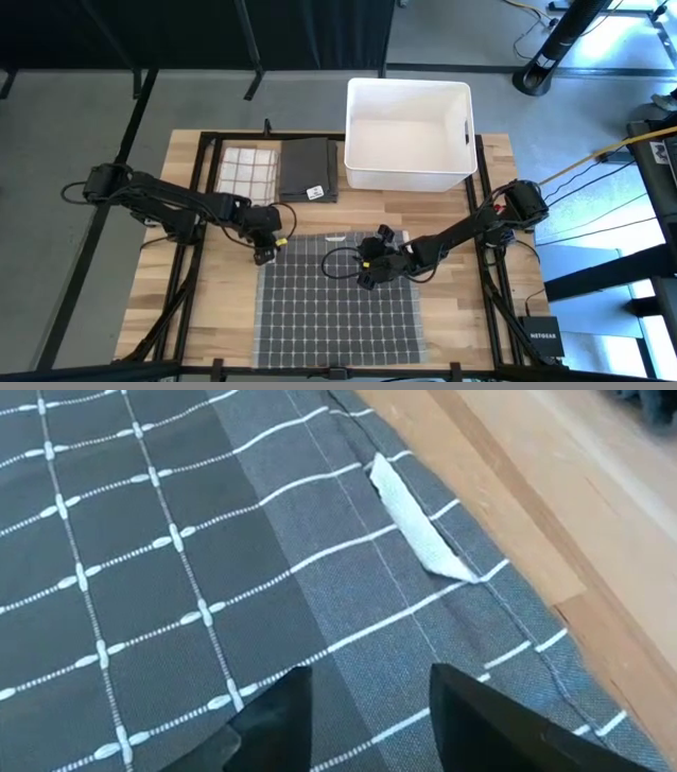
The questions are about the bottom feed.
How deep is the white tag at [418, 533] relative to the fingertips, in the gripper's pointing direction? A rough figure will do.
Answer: 71 millimeters.
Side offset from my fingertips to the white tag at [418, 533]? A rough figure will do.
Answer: 21 millimeters right.
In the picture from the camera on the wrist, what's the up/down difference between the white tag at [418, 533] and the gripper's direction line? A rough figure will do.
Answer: 25 millimeters up.
